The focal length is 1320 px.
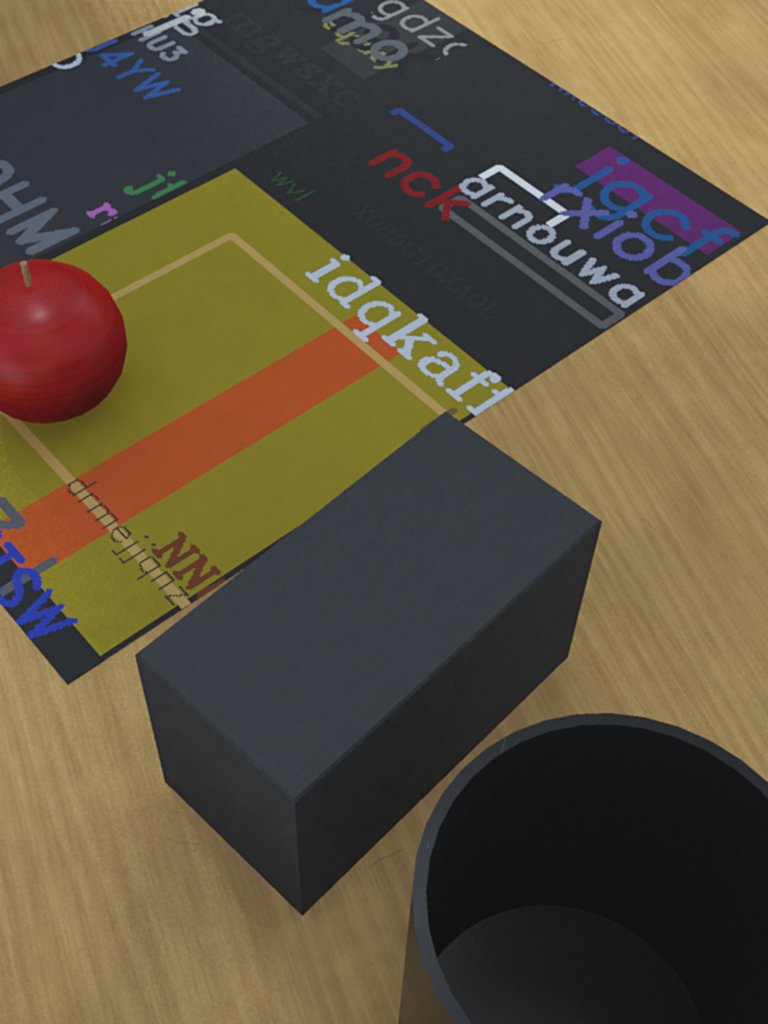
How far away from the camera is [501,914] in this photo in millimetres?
393

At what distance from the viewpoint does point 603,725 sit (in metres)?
0.308

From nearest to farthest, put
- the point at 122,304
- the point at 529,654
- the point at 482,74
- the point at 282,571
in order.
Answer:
the point at 282,571, the point at 529,654, the point at 122,304, the point at 482,74

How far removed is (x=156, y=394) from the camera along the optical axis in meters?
0.524

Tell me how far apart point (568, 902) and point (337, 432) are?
0.205m

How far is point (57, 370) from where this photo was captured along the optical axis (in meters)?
0.475

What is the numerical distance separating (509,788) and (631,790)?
0.107 feet

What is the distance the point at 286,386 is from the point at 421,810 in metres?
0.189

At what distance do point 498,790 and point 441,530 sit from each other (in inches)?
3.68

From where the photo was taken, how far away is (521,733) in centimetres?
30.6

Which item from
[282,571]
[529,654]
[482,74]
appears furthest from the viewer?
[482,74]

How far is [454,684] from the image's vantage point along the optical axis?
37.6 cm

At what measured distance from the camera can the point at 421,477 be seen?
15.76 inches

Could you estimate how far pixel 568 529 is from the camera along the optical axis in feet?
1.277

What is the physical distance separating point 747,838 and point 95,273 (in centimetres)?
37.6

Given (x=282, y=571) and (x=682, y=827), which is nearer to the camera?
(x=682, y=827)

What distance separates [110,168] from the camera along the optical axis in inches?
24.05

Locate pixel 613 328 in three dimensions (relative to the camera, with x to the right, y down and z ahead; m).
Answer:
(0.097, -0.077, 0.554)

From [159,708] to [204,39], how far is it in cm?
42.7

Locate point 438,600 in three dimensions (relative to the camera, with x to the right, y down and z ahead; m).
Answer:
(0.015, 0.025, 0.373)

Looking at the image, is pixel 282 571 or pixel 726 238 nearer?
pixel 282 571

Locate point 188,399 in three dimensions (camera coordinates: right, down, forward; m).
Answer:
(-0.078, -0.045, 0.523)

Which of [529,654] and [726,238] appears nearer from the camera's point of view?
[529,654]
